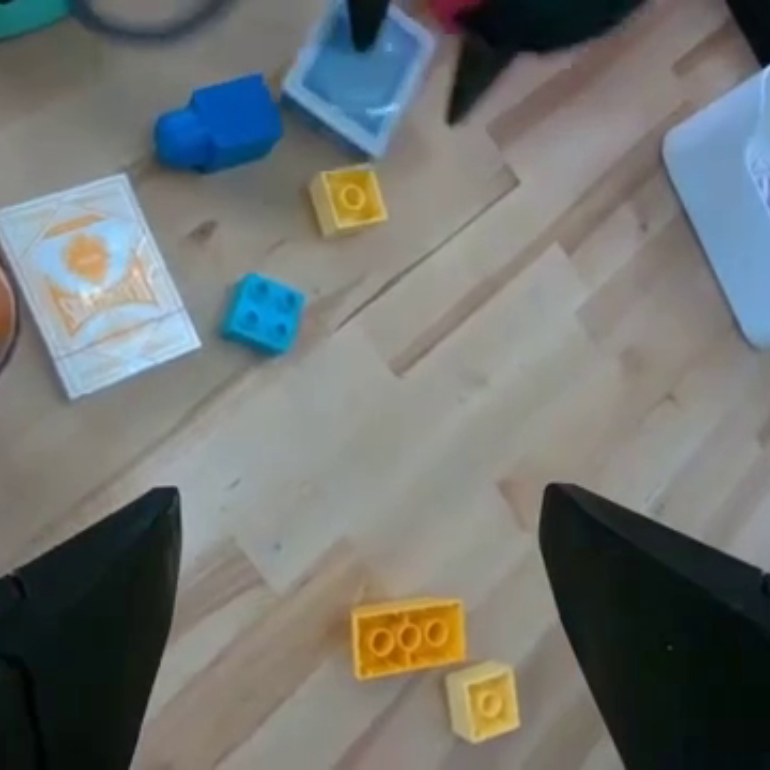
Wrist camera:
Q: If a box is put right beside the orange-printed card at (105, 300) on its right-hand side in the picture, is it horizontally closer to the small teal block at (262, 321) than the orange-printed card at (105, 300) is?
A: Yes.
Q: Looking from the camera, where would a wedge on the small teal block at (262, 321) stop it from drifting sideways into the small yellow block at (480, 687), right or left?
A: Right.
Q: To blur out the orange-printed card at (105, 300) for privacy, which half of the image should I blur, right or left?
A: Left.
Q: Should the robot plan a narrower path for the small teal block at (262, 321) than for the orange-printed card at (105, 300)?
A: Yes.
